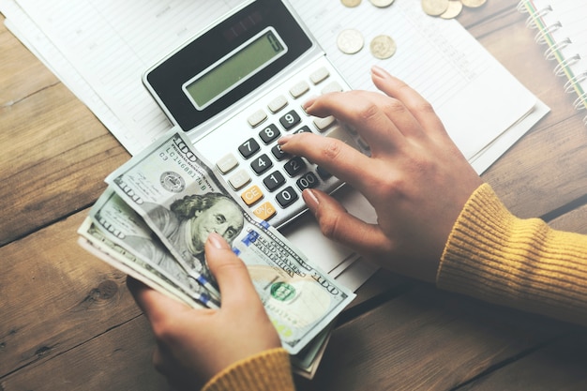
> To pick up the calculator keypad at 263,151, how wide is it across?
The true width of the calculator keypad at 263,151 is 10.0 cm.
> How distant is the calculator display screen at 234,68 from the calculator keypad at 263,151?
Between the calculator keypad at 263,151 and the calculator display screen at 234,68, the distance is 5.5 cm.
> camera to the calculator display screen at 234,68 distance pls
From the lens, the calculator display screen at 234,68 is about 46.6 cm away.
